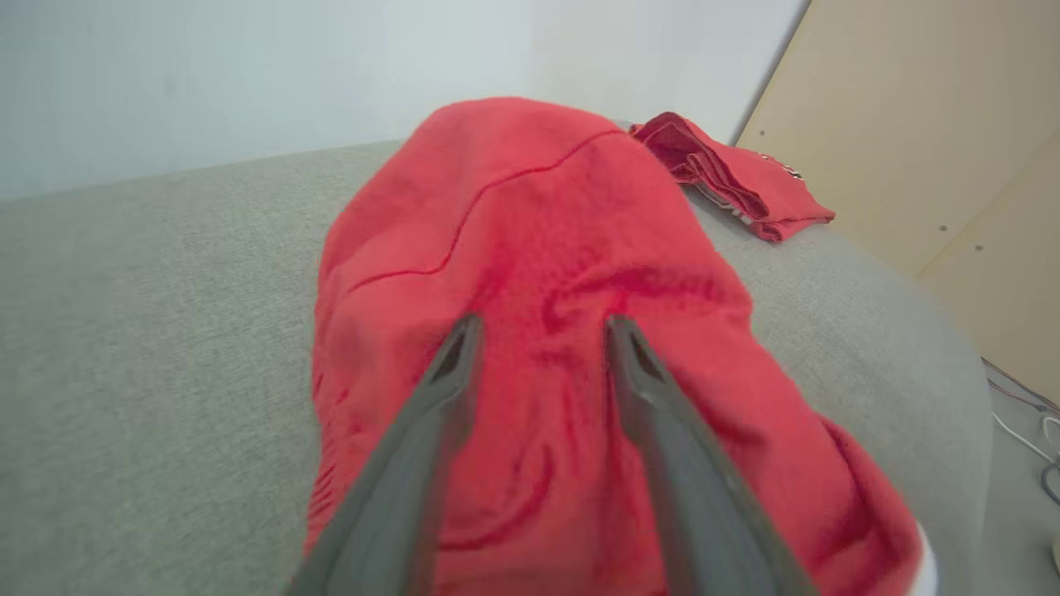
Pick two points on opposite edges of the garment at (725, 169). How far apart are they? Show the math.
True size ~ 17.6 cm
Opposite edges: (652, 119), (808, 225)
Size in pixels = sqrt((808 - 652)**2 + (225 - 119)**2) = 189 px
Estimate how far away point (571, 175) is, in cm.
11.6
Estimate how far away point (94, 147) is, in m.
0.335
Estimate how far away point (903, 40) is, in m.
0.739
